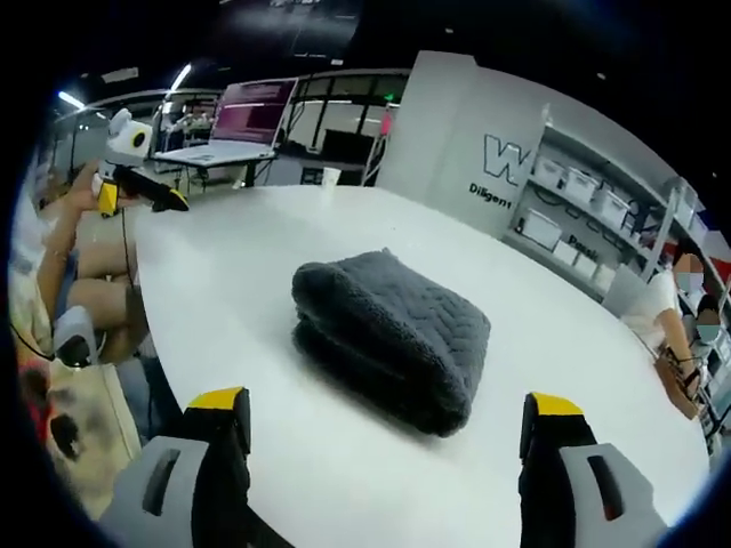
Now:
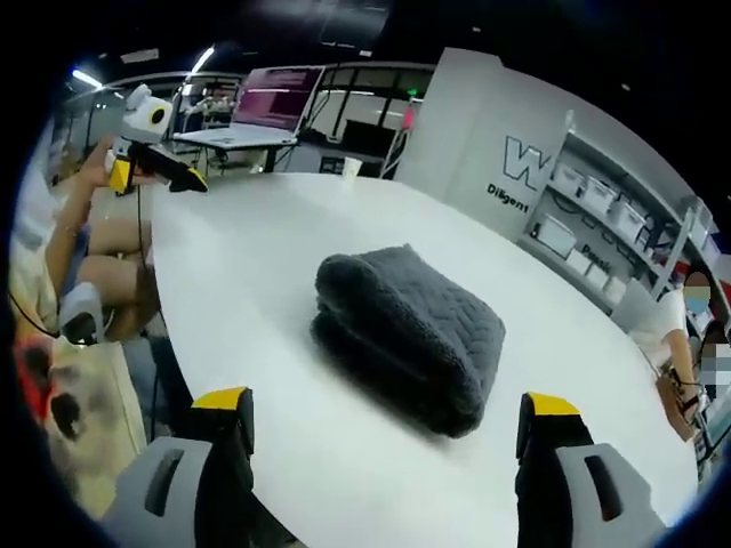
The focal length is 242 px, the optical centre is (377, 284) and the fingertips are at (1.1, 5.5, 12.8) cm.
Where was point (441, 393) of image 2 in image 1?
[424, 392]
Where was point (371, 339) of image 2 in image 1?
[350, 344]
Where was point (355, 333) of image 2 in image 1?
[334, 340]
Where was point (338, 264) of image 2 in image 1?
[312, 272]
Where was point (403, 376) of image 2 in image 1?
[385, 378]
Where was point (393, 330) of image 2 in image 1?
[369, 333]
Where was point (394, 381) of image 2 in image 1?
[377, 384]
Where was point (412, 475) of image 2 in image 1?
[403, 476]
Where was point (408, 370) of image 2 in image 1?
[386, 371]
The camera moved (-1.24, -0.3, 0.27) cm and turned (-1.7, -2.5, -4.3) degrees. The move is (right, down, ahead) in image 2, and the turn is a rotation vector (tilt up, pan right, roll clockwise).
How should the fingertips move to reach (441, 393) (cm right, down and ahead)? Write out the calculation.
Match in image 1: (424, 392)
Lens distortion: too large to triangulate
Estimated depth ≈ 17.0 cm
Right of the camera ≈ 4.9 cm
Down from the camera ≈ 8.5 cm
Offset = (right, down, depth) - fingertips = (4.9, 8.5, 17.0) - (1.1, 5.5, 12.8) = (3.8, 3.0, 4.2) cm
Between the fingers? no
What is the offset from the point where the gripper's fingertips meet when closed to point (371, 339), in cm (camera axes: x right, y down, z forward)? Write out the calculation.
Match in image 1: (350, 344)
Lens distortion: too large to triangulate
Estimated depth ≈ 19.0 cm
Right of the camera = (x - centre x) · depth / focal length = (371 - 377) · 19.0 / 242 = -0.5 cm
Down from the camera = (y - centre y) · depth / focal length = (339 - 284) · 19.0 / 242 = 4.3 cm
Offset = (right, down, depth) - fingertips = (-0.5, 4.3, 19.0) - (1.1, 5.5, 12.8) = (-1.6, -1.2, 6.2) cm
Between the fingers? no
